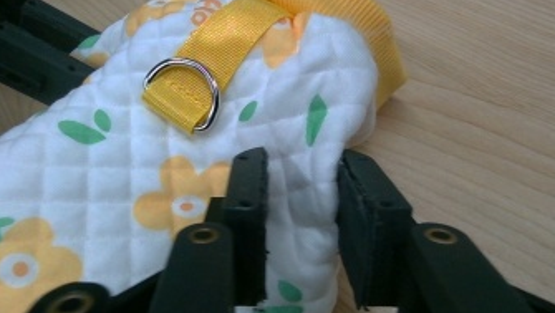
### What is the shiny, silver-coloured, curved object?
A metal D-ring

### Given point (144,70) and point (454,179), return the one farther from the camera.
Of point (144,70) and point (454,179), the one with the larger depth is point (454,179).

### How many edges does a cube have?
Twelve edges

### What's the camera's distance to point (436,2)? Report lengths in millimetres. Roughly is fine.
In camera coordinates, point (436,2) has a depth of 182 mm.

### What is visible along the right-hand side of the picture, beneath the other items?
It is a light brown surface with a wood-grain appearance.

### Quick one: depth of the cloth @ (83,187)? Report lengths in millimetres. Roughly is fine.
The image puts the cloth @ (83,187) at a depth of 87 mm.

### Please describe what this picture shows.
A black gripper is positioned around a white quilted fabric item with orange flowers and green leaves, which has a yellow strap and a metal D-ring and rests on a light wood-grain surface.

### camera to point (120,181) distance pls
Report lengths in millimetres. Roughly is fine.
The camera sees point (120,181) at a depth of 91 mm.

